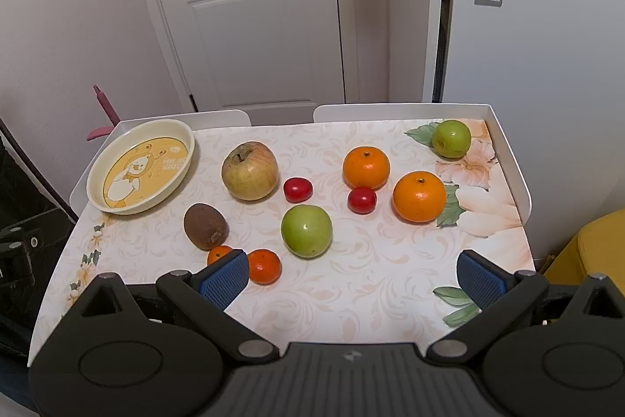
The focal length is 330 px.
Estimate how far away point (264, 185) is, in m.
0.390
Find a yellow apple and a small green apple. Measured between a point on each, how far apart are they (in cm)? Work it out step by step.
Yellow apple: pixel (250, 177), depth ≈ 37.6 cm
Small green apple: pixel (451, 138), depth ≈ 42.3 cm
Offset across the image ≈ 25.7 cm
Depth offset = 42.3 − 37.6 = 4.7 cm
Distance = √(offset across the image² + depth offset²) = √(25.7² + 4.7²) = 26.1 cm
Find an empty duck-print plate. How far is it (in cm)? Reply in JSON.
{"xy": [128, 138], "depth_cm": 48.9}
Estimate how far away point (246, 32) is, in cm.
125.7
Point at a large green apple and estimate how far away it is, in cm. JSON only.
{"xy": [306, 230], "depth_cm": 32.9}
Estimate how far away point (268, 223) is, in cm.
39.1
